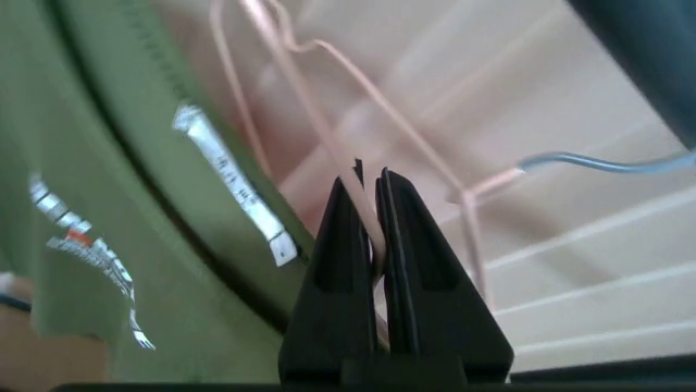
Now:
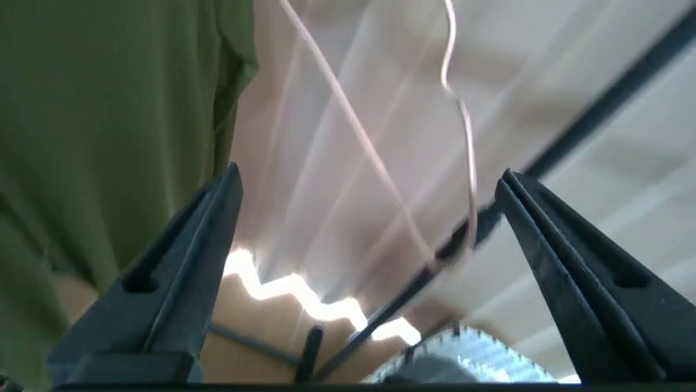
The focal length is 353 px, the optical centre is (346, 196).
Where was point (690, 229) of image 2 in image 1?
[588, 319]
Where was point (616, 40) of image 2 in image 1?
[591, 189]
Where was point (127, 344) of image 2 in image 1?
on the gripper
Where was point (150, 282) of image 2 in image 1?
on the gripper
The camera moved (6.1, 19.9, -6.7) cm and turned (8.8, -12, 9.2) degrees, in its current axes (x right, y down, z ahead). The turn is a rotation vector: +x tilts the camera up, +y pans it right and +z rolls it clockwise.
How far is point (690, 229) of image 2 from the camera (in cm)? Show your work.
Match in image 1: (588, 319)
Lens distortion: small
Corrected for the turn = (588, 319) rotated by (-8.8, 12, -9.2) degrees = (769, 358)
Parallax in y = 358 − 229 = 129 px
Pixels from centre = 358 − 196 = 162 px
Depth = (focal length × move down − pixels from centre × move ahead) ÷ parallax = (353 × 19.9 − 162 × (-6.7)) ÷ 129 = (7024.7 − (-1085.4)) ÷ 129 = 8110.1 ÷ 129 = 62.9 cm
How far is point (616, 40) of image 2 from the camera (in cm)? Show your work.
Match in image 1: (591, 189)
Lens distortion: small
Corrected for the turn = (591, 189) rotated by (-8.8, 12, -9.2) degrees = (720, 194)
Parallax in y = 194 − 40 = 154 px
Pixels from centre = 194 − 196 = -2 px
Depth = (focal length × move down − pixels from centre × move ahead) ÷ parallax = (353 × 19.9 − (-2) × (-6.7)) ÷ 154 = (7024.7 − 13.4) ÷ 154 = 7011.3 ÷ 154 = 45.5 cm
